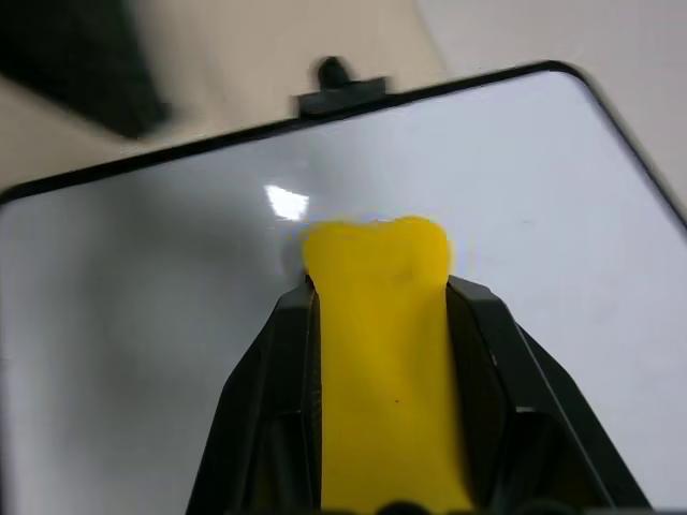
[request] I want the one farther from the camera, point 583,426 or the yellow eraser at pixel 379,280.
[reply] the yellow eraser at pixel 379,280
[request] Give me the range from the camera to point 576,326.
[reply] 10.5 cm
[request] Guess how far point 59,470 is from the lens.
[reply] 8.4 cm
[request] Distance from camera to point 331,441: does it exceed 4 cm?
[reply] yep
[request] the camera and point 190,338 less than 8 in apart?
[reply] yep
